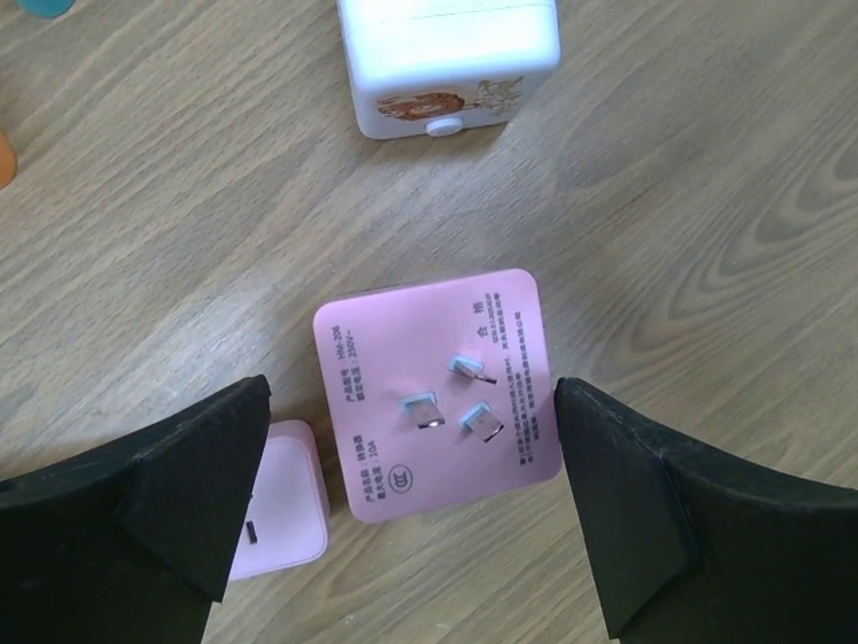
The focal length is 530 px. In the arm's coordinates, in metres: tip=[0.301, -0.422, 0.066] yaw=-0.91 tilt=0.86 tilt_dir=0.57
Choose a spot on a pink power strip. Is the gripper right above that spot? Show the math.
Pink power strip: pixel (416, 354)
Going straight down, the gripper lands at: (412, 386)
Offset right in the picture ≈ 0.000 m
Offset up in the picture ≈ 0.010 m
Picture right, in the arm's axes = (cos(yaw), sin(yaw)) = (cos(-0.91), sin(-0.91)) = (0.614, -0.790)
Picture up, in the arm's axes = (-sin(yaw), cos(yaw)) = (0.790, 0.614)
Move = offset right × picture right + offset up × picture up = 0.000 × (0.614, -0.790) + 0.010 × (0.790, 0.614) = (0.008, 0.006) m
Goal = tip + move = (0.301, -0.422) + (0.008, 0.006) = (0.309, -0.416) m
Distance to move = √(0.008² + 0.006²) = 0.010 m
Lined up (within 0.02 m)? 0.010 < 0.02, so yes
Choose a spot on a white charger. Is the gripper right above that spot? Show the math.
White charger: pixel (439, 67)
Going straight down, the gripper lands at: (412, 386)
Offset right in the picture ≈ 0.007 m
Offset up in the picture ≈ 0.083 m
Picture right, in the arm's axes = (cos(yaw), sin(yaw)) = (cos(-0.91), sin(-0.91)) = (0.614, -0.790)
Picture up, in the arm's axes = (-sin(yaw), cos(yaw)) = (0.790, 0.614)
Move = offset right × picture right + offset up × picture up = 0.007 × (0.614, -0.790) + 0.083 × (0.790, 0.614) = (0.070, 0.045) m
Goal = tip + move = (0.301, -0.422) + (0.070, 0.045) = (0.371, -0.377) m
Distance to move = √(0.070² + 0.045²) = 0.083 m
Lined up (within 0.02 m)? 0.083 ≥ 0.02, so no
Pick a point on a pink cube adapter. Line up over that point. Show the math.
Pink cube adapter: pixel (284, 535)
Going straight down, the gripper lands at: (412, 386)
Offset right in the picture ≈ -0.041 m
Offset up in the picture ≈ -0.052 m
Picture right, in the arm's axes = (cos(yaw), sin(yaw)) = (cos(-0.91), sin(-0.91)) = (0.614, -0.790)
Picture up, in the arm's axes = (-sin(yaw), cos(yaw)) = (0.790, 0.614)
Move = offset right × picture right + offset up × picture up = -0.041 × (0.614, -0.790) + (-0.052) × (0.790, 0.614) = (-0.066, 0.000) m
Goal = tip + move = (0.301, -0.422) + (-0.066, 0.000) = (0.235, -0.422) m
Distance to move = √((-0.066)² + 0.000²) = 0.066 m
Lined up already (within 0.02 m)? 0.066 ≥ 0.02, so no
